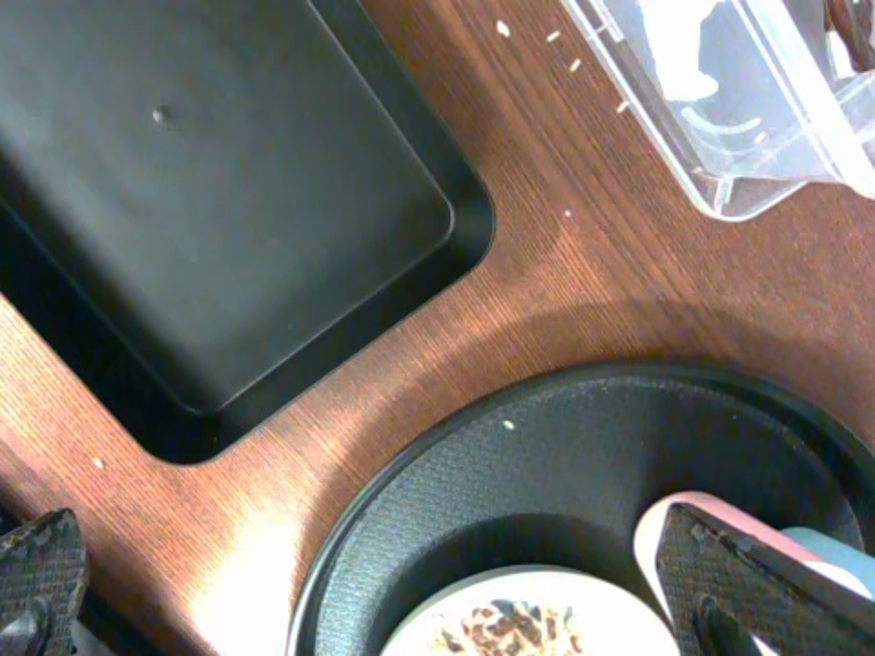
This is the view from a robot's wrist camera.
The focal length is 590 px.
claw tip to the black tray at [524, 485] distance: 24.9 cm
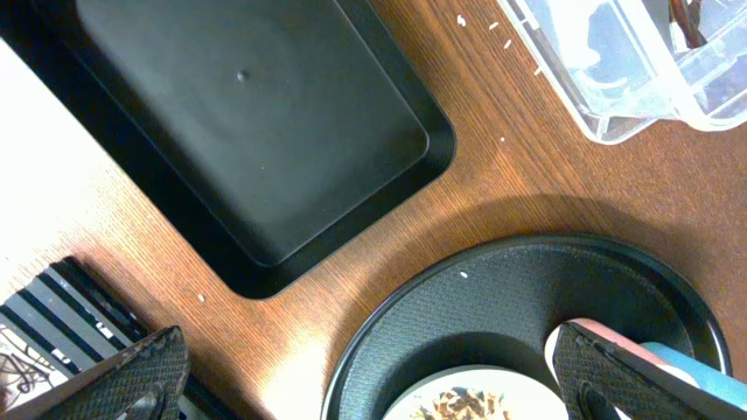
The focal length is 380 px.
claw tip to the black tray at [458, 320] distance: 24.6 cm
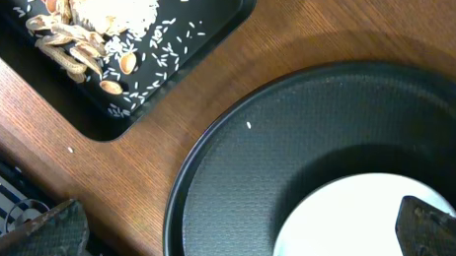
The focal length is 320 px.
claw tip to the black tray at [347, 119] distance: 23.6 cm
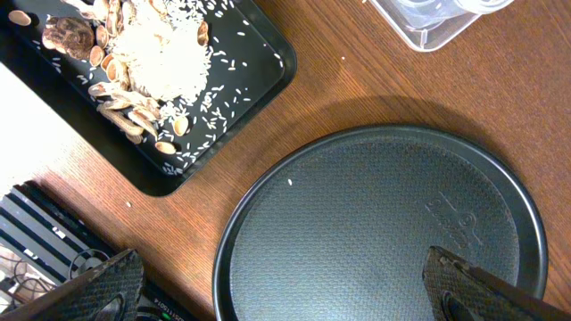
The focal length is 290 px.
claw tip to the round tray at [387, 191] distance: 24.4 cm
